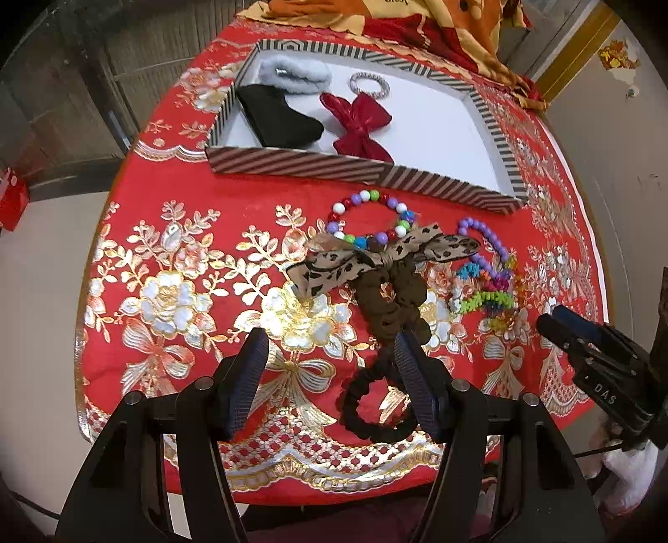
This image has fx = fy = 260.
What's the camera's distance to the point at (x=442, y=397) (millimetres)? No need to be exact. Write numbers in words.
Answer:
seventy-one millimetres
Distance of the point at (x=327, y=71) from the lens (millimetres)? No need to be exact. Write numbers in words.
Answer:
two hundred twenty-seven millimetres
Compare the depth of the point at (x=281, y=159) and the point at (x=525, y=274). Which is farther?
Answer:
the point at (x=525, y=274)
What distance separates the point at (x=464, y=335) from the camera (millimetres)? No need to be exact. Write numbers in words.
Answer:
two hundred one millimetres
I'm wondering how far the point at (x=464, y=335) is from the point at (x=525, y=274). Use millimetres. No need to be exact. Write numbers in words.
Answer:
one hundred twenty-five millimetres
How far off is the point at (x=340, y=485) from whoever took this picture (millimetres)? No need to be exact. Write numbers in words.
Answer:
one hundred forty-seven millimetres
